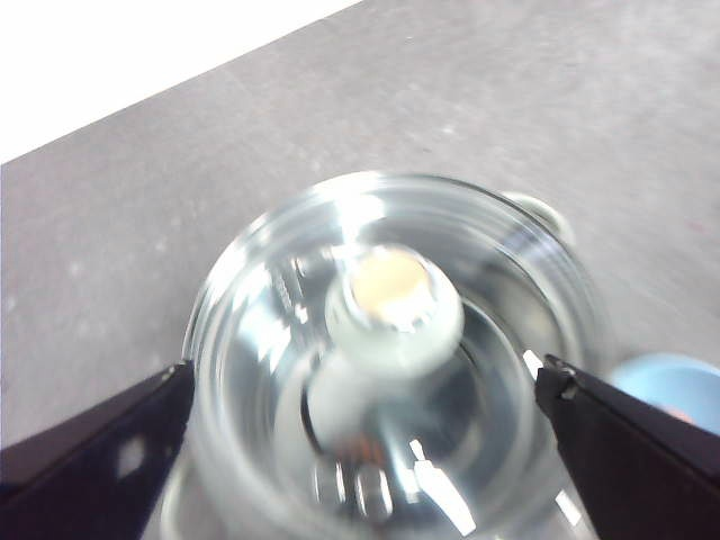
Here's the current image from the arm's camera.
[INFO] left or right from the jaws to the lid @ (260, 339): left
[INFO] TCP advance needed to reach the lid @ (260, 339) (millimeters): 183
